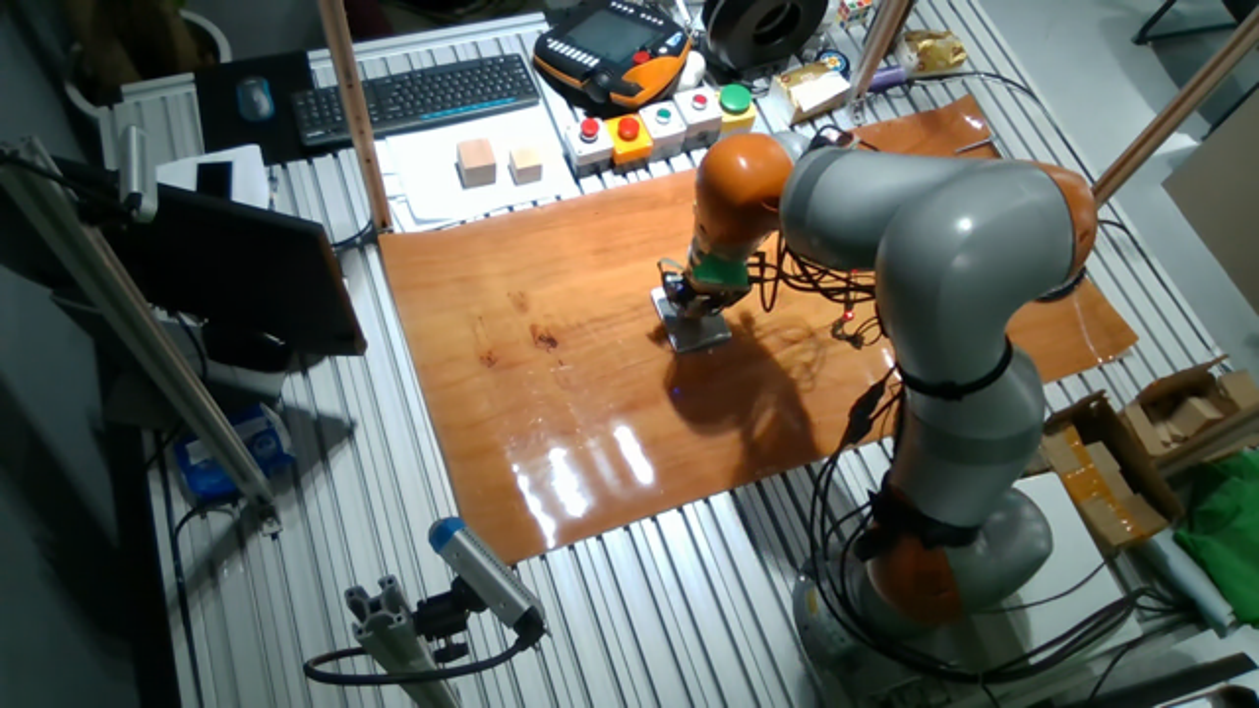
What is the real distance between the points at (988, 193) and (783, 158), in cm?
37.3
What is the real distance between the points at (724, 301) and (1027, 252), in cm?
71.3
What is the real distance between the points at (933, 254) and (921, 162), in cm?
19.0
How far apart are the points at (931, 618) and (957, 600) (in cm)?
3.5
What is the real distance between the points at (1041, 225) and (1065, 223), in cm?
2.6
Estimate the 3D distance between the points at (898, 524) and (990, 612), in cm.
14.4
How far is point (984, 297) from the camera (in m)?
0.774
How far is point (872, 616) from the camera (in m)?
1.009
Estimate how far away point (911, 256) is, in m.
0.777
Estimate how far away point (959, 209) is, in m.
0.775
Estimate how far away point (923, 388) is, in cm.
87.2
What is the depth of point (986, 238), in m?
0.759
